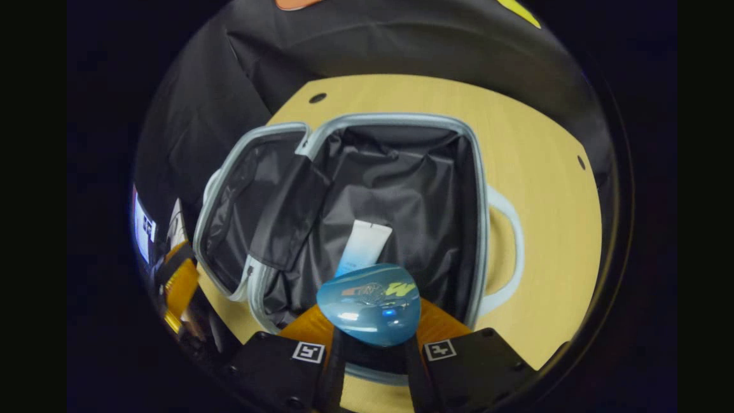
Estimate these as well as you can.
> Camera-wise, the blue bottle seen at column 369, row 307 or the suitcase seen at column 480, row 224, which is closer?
the blue bottle
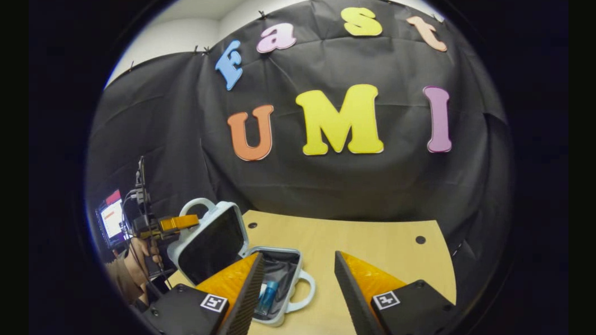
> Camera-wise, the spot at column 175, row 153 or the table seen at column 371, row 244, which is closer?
the table seen at column 371, row 244
